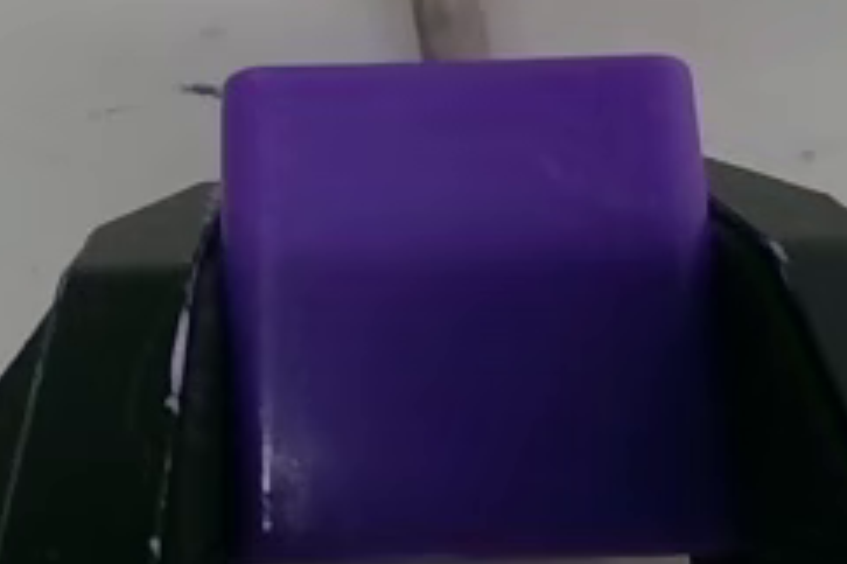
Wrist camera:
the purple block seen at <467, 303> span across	0.03 meters
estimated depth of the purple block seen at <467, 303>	0.08 meters
